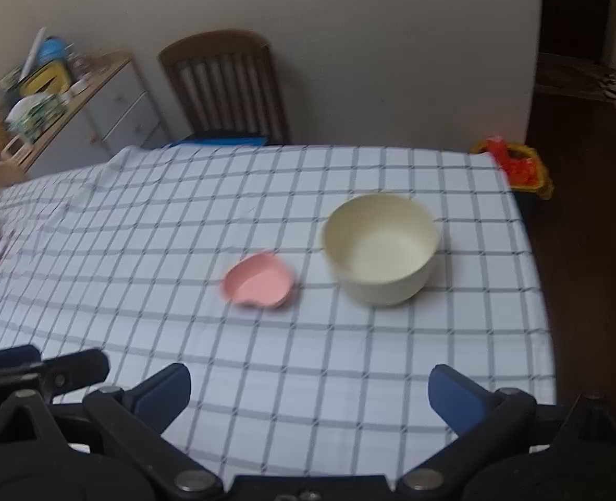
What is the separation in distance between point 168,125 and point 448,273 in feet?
4.260

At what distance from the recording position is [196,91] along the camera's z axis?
1.219m

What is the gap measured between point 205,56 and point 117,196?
0.710 m

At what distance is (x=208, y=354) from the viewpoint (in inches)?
15.00

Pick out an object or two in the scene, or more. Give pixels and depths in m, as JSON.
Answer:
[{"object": "pink heart dish", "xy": [260, 286], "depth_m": 0.417}, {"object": "cream bowl", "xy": [380, 249], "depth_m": 0.422}]

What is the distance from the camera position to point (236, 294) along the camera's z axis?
41.7 cm

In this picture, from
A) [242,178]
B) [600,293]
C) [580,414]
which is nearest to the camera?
[580,414]

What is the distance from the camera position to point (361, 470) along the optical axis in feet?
0.921

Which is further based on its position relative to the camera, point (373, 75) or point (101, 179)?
point (373, 75)

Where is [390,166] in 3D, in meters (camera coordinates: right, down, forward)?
(0.111, -0.113, 0.507)

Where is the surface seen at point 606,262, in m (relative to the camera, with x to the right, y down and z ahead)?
(1.111, 0.022, 1.130)

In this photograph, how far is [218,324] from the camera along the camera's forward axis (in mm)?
402

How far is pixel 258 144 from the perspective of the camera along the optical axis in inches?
45.36

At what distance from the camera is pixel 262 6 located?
971 millimetres

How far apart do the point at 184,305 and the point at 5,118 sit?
92.9 cm

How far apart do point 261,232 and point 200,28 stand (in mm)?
932

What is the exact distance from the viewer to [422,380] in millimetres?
321
